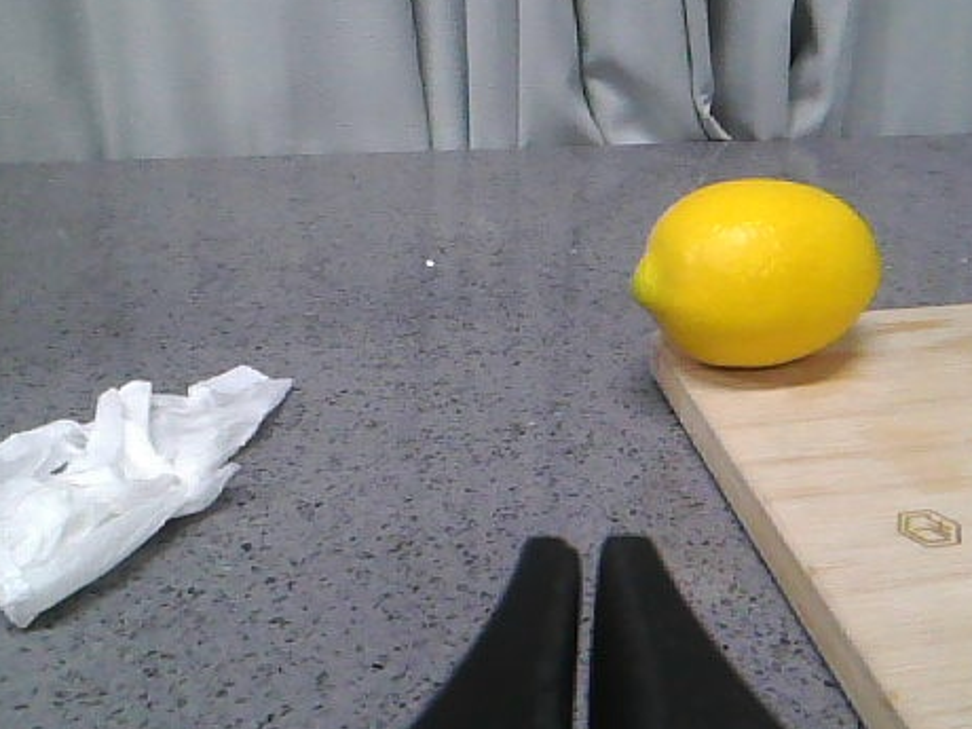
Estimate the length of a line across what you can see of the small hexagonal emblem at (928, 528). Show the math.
Physical size ≈ 1.7 cm
Edges: (899, 528), (960, 528)
Size in pixels = 960 − 899 = 61 px
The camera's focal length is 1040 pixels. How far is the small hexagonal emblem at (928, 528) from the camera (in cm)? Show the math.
Distance = focal length × physical size / size in pixels = 1040 × 1.7 / 61 = 29.0 cm
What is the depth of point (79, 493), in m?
0.286
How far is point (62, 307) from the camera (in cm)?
44.4
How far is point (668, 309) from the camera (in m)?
0.343
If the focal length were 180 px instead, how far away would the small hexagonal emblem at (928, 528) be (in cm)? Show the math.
Distance = focal length × physical size / size in pixels = 180 × 1.7 / 61 = 5.0 cm
